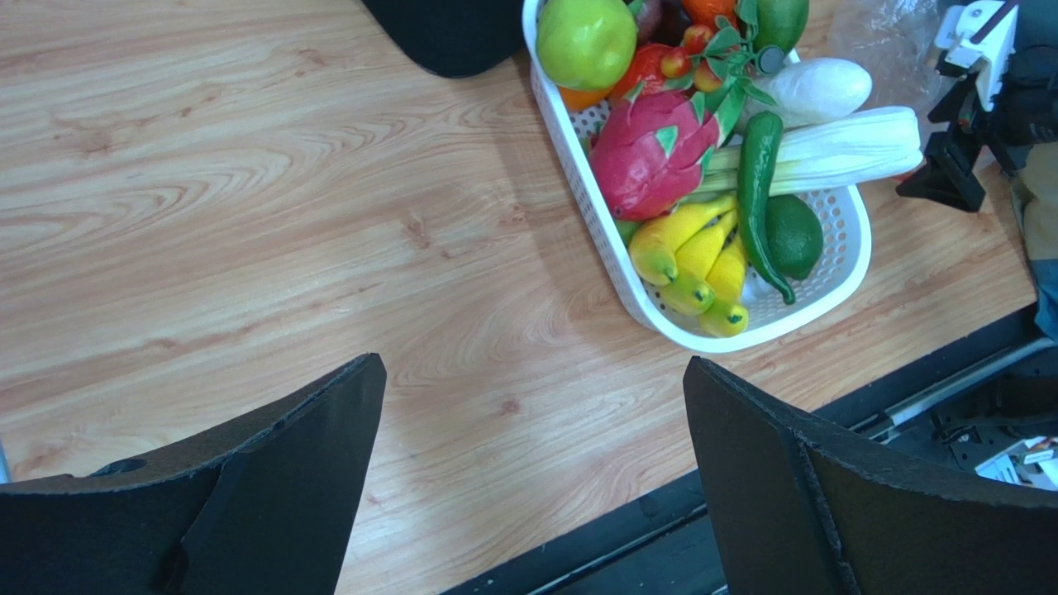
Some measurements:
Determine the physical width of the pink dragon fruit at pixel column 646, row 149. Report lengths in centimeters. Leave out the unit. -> 8.6
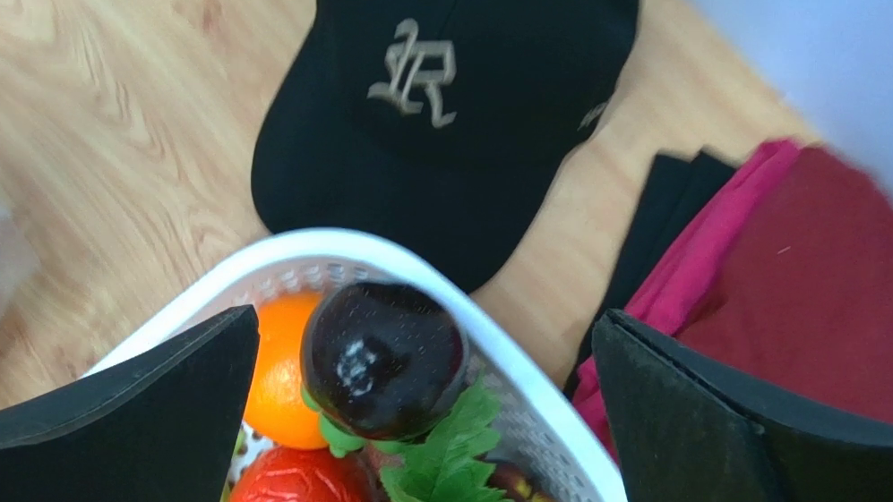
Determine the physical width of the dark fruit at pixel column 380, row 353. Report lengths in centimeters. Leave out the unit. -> 6.2
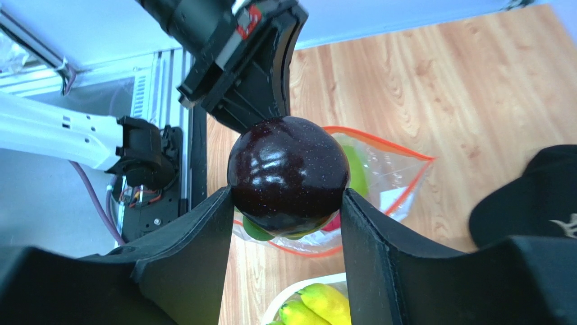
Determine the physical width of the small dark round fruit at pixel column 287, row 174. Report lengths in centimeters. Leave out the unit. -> 5.8
